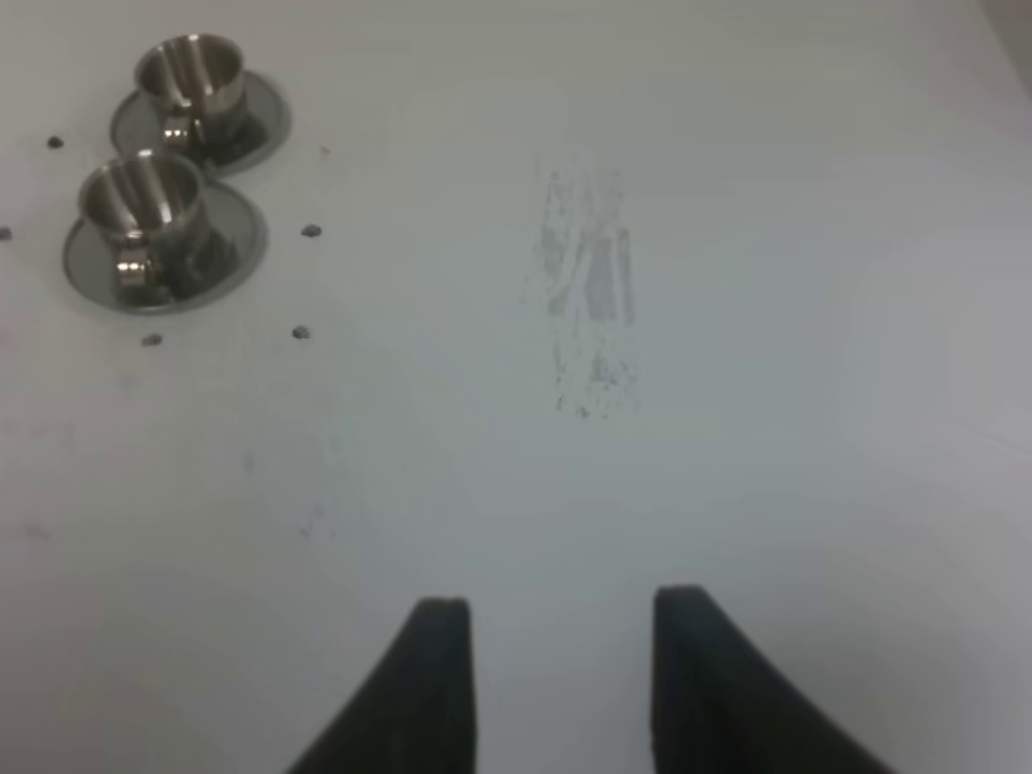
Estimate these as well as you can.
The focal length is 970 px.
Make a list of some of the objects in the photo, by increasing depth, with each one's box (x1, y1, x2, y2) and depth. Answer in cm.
metal cup: [79, 150, 211, 302], 46.5 cm
metal saucer: [63, 184, 266, 314], 47.8 cm
metal cup: [135, 34, 248, 152], 52.4 cm
metal saucer: [110, 71, 290, 176], 52.9 cm

